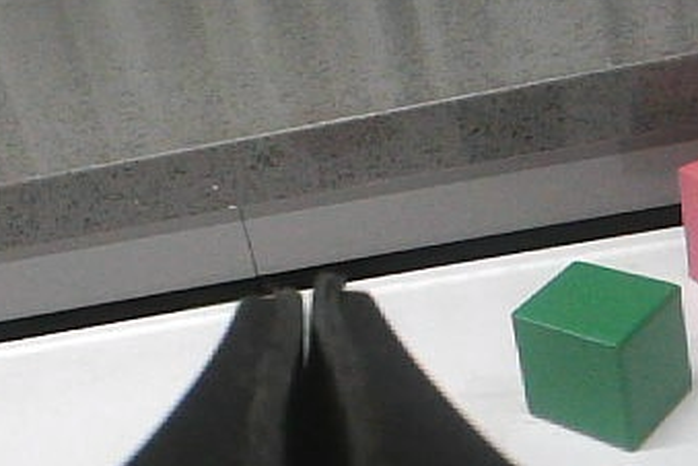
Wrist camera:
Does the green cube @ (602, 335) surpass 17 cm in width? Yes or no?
No

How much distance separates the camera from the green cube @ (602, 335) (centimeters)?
38.7

